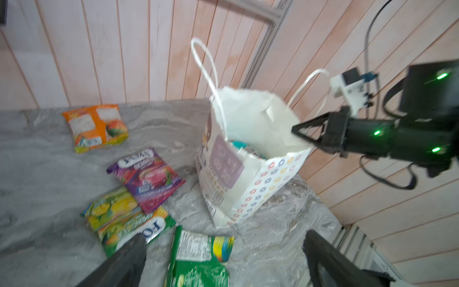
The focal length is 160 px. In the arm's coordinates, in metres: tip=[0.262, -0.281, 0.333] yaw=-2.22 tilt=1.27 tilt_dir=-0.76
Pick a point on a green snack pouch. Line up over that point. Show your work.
Green snack pouch: at (199, 256)
Spot straight below the gripper: below the picture
Error right in the picture ~ 0.047 m
Error up in the picture ~ 0.053 m
Picture right, in the arm's axes = (cos(yaw), sin(yaw)) = (cos(-2.22), sin(-2.22)) = (-0.605, -0.797)
Picture up, in the arm's axes = (-sin(yaw), cos(yaw)) = (0.797, -0.605)
Move = error right * picture right + error up * picture up = 0.047 * (-0.605, -0.797) + 0.053 * (0.797, -0.605) = (0.014, -0.070) m
Target = tip + move = (0.262, -0.281) + (0.014, -0.070) = (0.276, -0.351) m
Length of the move = sqrt(0.014**2 + (-0.070)**2) = 0.071 m
Lined up to begin with (within 0.02 m)? 0.071 >= 0.02, so no
